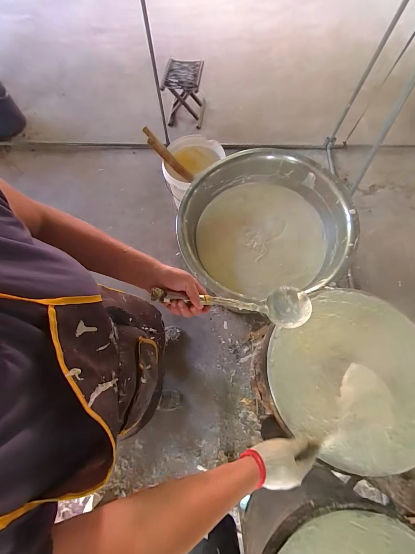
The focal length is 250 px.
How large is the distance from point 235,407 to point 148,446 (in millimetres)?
471

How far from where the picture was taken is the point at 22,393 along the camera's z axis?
0.210 m

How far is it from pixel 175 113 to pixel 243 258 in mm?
1659

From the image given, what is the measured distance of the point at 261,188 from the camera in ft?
3.191

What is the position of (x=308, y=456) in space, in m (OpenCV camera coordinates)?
(0.191, 0.340, 0.479)

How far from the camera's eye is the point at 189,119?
6.557 feet

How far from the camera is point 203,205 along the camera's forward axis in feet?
3.090

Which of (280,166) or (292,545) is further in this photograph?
(280,166)

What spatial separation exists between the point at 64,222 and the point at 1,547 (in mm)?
364

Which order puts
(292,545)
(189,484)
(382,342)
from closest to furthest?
(189,484), (292,545), (382,342)

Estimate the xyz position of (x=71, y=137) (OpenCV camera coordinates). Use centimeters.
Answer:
(-117.4, -120.2, 218.5)

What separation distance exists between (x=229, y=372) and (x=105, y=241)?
1129 mm

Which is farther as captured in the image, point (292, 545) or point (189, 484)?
point (292, 545)

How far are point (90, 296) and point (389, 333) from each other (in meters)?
0.649

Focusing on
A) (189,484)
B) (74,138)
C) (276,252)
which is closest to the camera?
(189,484)

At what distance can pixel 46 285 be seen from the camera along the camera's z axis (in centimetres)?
25.4

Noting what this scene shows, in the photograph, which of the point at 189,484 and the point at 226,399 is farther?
the point at 226,399

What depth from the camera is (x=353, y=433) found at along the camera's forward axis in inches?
20.93

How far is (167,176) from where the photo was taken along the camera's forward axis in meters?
1.010

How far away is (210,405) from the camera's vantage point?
129.7cm

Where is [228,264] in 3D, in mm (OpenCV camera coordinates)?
(77, -43, 908)

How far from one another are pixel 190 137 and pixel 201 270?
64.6cm

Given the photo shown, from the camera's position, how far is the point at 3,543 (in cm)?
18.0
